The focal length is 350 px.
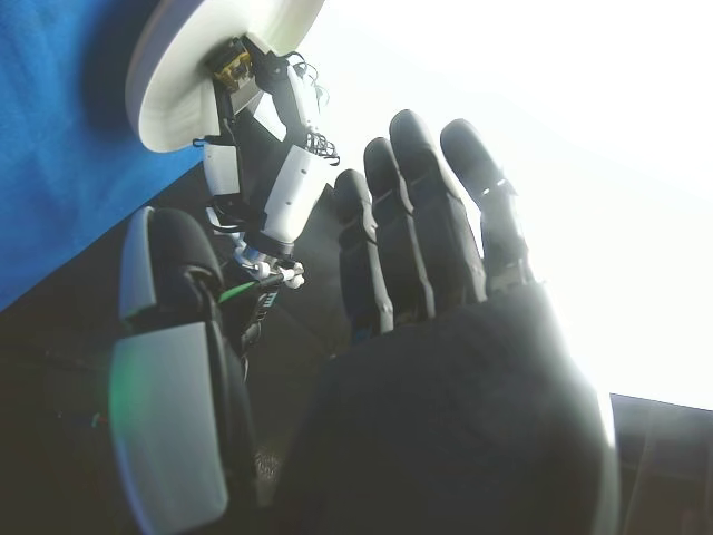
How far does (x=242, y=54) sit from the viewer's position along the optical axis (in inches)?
11.78
